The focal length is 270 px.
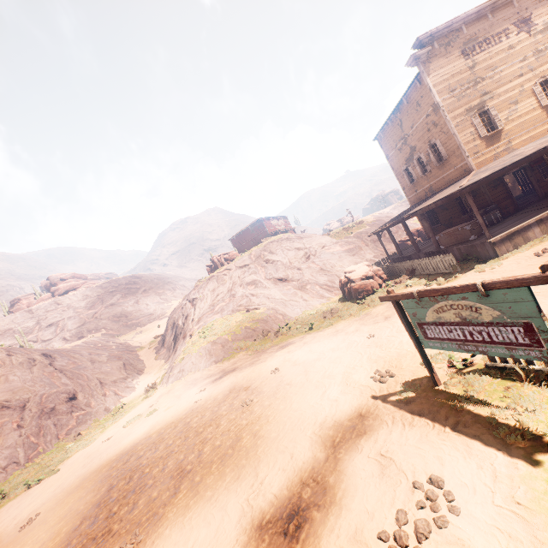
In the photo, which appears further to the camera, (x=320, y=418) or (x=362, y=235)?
(x=362, y=235)

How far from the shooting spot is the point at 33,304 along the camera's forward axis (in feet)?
186

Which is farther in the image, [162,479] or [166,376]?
[166,376]

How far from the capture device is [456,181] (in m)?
17.2

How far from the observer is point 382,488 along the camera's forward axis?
4254mm

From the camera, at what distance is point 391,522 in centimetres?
368

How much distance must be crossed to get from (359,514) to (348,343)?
25.0 feet

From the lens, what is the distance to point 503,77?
1645 cm

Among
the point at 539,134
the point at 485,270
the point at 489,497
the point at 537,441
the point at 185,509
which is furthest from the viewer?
the point at 539,134

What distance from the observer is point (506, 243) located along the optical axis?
12516 mm

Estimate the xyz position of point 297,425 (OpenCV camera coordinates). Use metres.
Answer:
(0.63, 4.02, 7.30)

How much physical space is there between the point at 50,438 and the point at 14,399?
455 cm

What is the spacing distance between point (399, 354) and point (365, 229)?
29789 millimetres

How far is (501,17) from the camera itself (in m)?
16.5

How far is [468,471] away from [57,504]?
522 inches

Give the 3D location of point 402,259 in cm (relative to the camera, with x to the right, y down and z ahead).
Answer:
(1033, -113, 2197)

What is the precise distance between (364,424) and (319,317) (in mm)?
12814

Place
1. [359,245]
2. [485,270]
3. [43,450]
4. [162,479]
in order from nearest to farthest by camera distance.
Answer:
[162,479] < [485,270] < [43,450] < [359,245]

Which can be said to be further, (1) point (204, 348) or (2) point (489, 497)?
(1) point (204, 348)

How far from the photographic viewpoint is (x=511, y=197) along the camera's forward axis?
1628 centimetres

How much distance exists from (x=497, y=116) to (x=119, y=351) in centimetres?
4125

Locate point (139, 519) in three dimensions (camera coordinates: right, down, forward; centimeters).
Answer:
(-326, 596, 666)

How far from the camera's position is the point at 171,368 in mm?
21906
